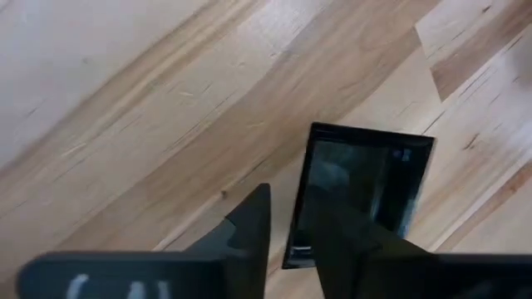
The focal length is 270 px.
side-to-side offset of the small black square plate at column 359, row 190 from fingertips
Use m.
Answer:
I'd say 0.029 m to the right.
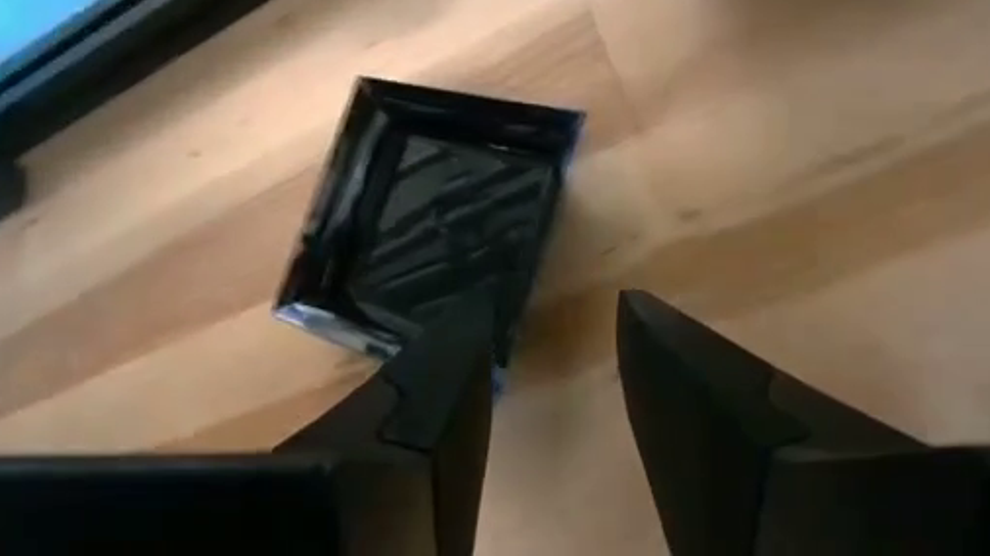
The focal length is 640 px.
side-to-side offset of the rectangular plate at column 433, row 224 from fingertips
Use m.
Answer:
I'd say 0.029 m to the left.
